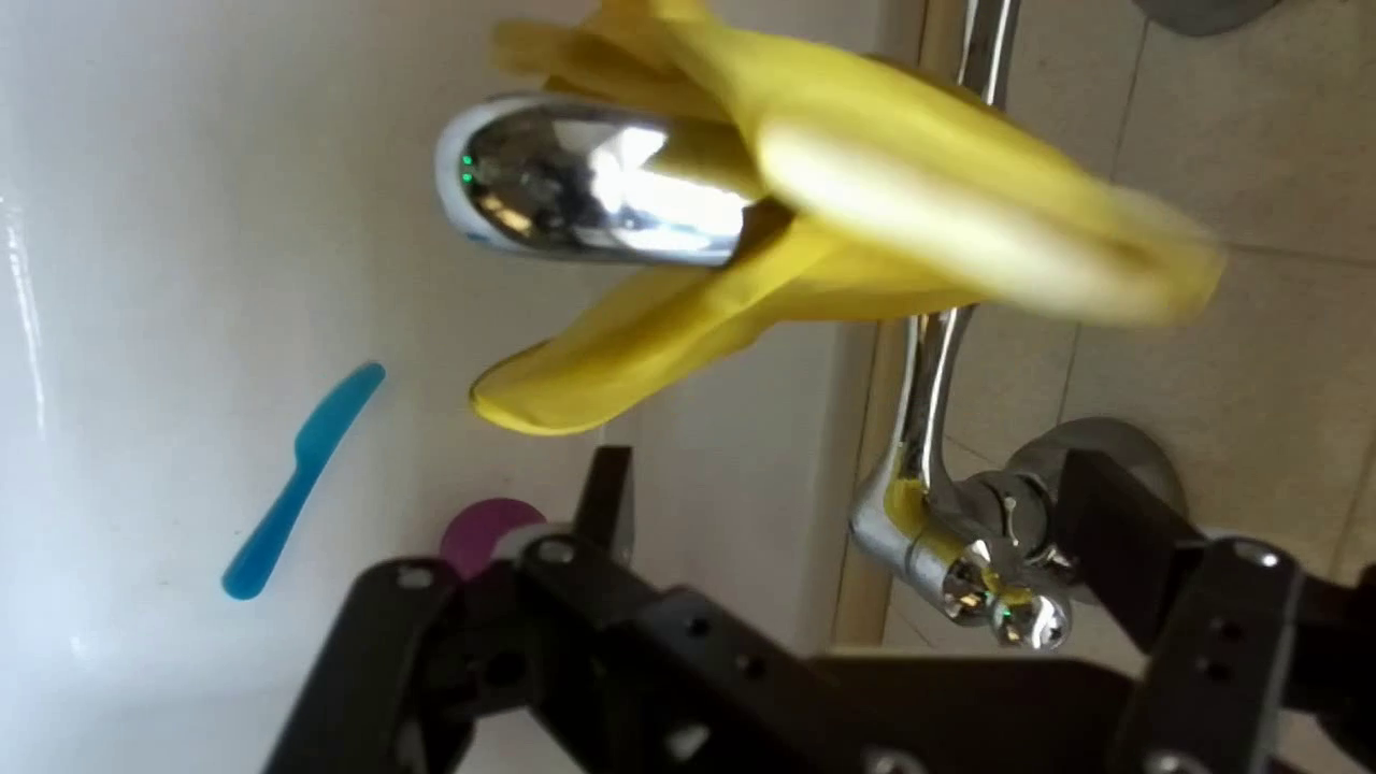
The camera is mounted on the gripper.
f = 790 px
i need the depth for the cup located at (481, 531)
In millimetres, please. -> 511 millimetres.
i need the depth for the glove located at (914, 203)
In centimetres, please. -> 13.2 centimetres.
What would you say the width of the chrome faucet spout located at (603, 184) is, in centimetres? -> 2.7 centimetres.
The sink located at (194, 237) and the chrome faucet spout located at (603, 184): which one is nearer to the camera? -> The chrome faucet spout.
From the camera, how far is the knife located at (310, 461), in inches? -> 19.5 inches.
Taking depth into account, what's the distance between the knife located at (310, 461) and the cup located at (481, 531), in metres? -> 0.114 metres.
